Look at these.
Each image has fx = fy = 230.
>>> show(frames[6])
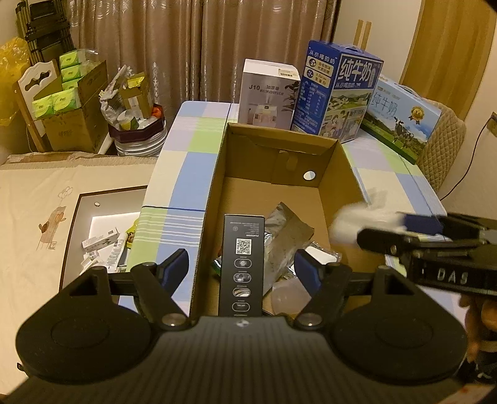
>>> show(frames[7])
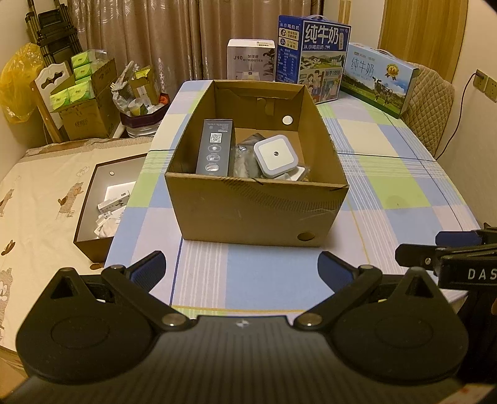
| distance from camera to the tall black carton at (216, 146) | 31.0 cm. |
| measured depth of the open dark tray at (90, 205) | 63.6 cm. |
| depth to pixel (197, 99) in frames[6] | 154.5 cm. |
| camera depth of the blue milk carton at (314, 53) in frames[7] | 53.1 cm. |
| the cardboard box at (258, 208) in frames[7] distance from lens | 27.7 cm. |
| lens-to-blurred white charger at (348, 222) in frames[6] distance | 18.5 cm. |
